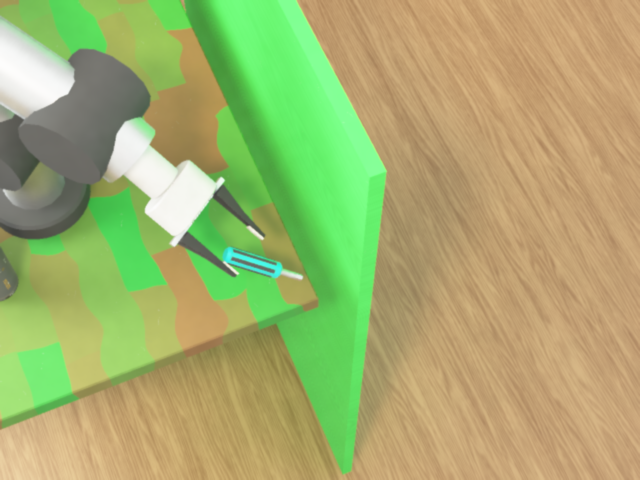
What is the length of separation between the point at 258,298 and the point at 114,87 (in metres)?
0.357

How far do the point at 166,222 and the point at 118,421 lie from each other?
1.134 metres

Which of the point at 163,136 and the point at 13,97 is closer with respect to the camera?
the point at 13,97

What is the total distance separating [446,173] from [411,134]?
13.9cm

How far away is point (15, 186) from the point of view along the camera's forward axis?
1293 mm

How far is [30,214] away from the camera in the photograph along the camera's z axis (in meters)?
1.399

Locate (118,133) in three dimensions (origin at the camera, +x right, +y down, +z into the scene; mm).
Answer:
(-228, -121, 1184)

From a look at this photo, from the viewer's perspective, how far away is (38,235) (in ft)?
4.617

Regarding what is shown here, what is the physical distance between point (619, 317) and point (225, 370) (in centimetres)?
90.1

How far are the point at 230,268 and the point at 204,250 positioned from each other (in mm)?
43

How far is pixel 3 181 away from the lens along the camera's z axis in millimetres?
1297

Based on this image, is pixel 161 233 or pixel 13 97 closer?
pixel 13 97

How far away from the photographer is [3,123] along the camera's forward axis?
124.8 cm

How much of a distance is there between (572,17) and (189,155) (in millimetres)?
1626

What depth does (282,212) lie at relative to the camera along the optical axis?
175.2cm

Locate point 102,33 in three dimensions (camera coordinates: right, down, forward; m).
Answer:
(-0.330, -0.313, 1.585)

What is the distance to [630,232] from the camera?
248.3 cm

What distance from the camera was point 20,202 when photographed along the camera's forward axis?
138.7cm

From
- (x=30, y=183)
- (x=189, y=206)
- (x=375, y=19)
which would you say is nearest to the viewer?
(x=189, y=206)

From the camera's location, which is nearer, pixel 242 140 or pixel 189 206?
pixel 189 206

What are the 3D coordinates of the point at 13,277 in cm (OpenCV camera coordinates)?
(-40.0, 4.9, 136.4)

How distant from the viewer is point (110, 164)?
119.4 centimetres

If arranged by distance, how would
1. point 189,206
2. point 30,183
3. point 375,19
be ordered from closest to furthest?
point 189,206, point 30,183, point 375,19
